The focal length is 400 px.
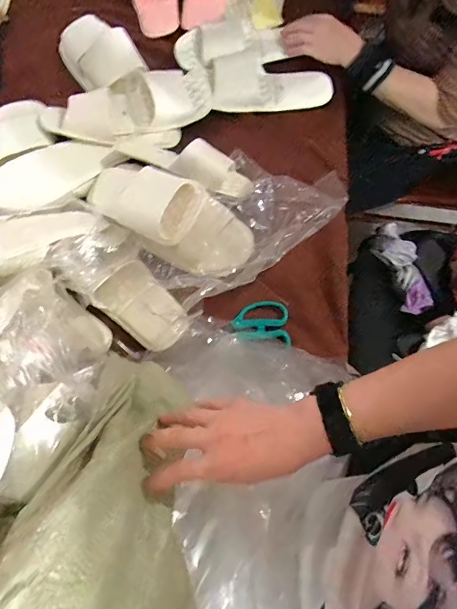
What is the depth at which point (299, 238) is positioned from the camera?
0.521m

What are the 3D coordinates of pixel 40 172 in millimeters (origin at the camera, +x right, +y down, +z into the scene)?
(-298, -210, 633)

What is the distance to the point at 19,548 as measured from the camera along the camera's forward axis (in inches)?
11.73

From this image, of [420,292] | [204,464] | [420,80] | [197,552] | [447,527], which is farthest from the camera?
[420,292]

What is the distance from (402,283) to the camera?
0.933m

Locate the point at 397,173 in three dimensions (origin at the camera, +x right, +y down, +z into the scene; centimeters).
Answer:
(47.1, -36.4, 108.4)

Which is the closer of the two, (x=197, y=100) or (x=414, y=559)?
(x=414, y=559)

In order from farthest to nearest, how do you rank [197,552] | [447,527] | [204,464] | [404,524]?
[197,552] → [204,464] → [404,524] → [447,527]

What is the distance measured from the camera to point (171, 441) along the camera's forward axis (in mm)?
412

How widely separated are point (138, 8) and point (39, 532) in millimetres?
1006

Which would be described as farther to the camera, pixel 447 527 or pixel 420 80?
pixel 420 80

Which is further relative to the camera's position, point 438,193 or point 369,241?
point 438,193

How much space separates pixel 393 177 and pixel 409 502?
101.9 centimetres

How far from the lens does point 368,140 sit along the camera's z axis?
3.337ft

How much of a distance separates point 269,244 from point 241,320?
0.121 metres

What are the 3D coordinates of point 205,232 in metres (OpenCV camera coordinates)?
(-0.034, -0.106, 0.580)

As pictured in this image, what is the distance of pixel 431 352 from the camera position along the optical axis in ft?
1.295

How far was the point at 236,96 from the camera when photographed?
732 mm

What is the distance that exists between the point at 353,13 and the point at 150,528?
154.7 cm

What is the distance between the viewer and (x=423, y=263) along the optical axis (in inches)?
36.51

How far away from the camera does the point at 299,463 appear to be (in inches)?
14.74

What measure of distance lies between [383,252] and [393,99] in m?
0.339

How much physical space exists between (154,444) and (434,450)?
0.288 metres
